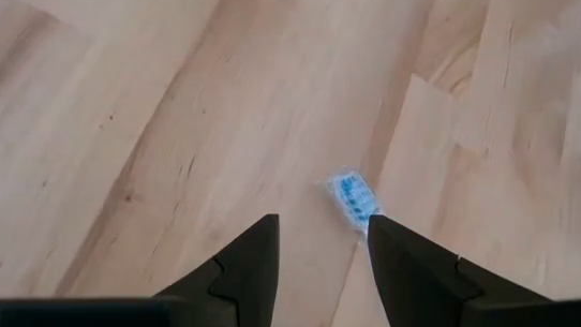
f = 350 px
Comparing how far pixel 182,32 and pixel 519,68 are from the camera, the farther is pixel 519,68.
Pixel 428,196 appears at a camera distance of 22.6 centimetres.
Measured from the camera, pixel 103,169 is 18.2 centimetres away.
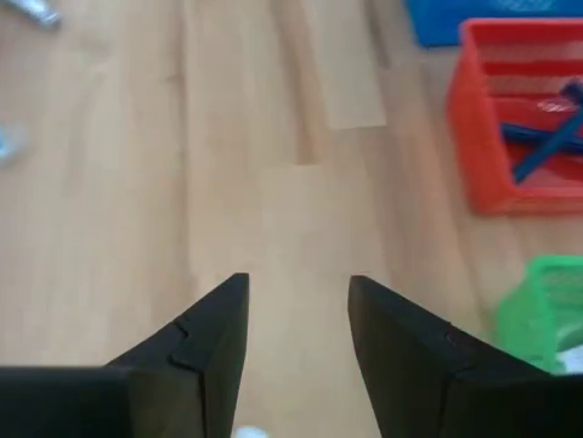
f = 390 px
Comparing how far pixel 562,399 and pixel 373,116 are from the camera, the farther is pixel 373,116.
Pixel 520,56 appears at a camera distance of 25.3 centimetres.
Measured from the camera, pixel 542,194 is 19.4 centimetres away.
